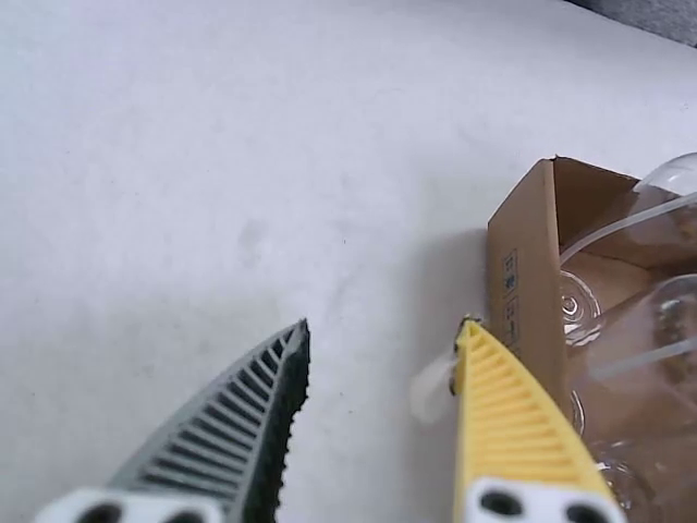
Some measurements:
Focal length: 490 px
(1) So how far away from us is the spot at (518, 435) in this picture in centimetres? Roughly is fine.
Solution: It's about 10 centimeters away.
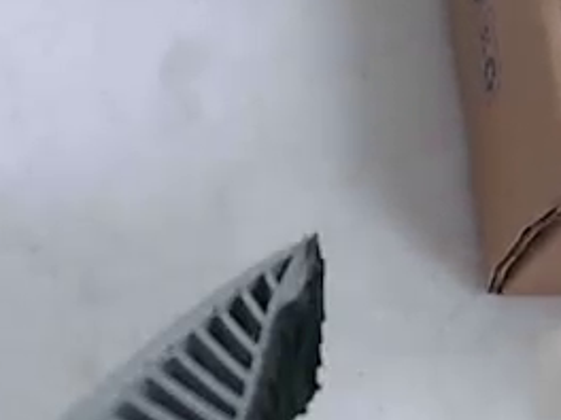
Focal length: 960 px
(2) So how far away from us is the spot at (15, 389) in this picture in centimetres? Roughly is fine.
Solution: It's about 19 centimeters away.
